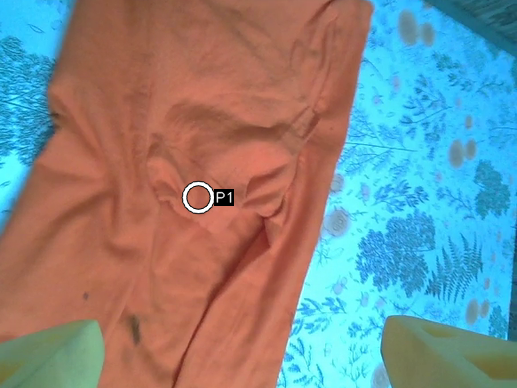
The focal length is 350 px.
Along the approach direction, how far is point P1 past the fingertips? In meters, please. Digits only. 0.161
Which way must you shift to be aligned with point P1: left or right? left
